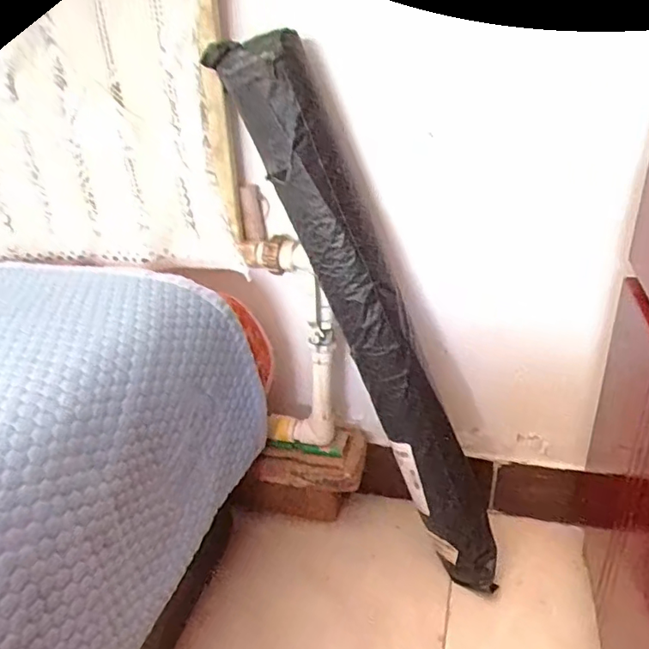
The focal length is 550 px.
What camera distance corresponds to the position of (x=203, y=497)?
0.687 m

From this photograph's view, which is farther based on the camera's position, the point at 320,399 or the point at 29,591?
the point at 320,399

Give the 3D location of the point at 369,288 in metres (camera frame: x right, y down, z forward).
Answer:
(0.057, -0.046, 0.696)

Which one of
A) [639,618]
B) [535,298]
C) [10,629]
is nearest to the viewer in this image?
[10,629]

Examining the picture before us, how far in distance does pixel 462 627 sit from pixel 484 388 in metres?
0.349

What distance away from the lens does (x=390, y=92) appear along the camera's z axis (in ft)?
2.274

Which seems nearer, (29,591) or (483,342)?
(29,591)

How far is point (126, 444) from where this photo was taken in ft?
1.756

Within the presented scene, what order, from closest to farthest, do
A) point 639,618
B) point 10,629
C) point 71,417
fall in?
point 10,629
point 71,417
point 639,618

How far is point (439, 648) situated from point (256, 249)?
61.6 cm

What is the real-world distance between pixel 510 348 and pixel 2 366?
2.241 feet

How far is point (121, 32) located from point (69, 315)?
14.01 inches

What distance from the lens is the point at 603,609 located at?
715mm

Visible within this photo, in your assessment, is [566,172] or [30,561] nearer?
[30,561]

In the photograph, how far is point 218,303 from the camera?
716 millimetres

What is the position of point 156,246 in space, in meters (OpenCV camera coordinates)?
(-0.240, -0.111, 0.793)

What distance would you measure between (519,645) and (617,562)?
0.592ft

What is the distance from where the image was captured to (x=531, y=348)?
0.853m

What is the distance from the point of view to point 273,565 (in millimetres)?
864

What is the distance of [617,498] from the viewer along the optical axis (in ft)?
2.874

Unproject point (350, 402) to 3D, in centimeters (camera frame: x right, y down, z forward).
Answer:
(4.3, 12.8, 91.2)

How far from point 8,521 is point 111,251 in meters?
0.488

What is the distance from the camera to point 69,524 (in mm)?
467
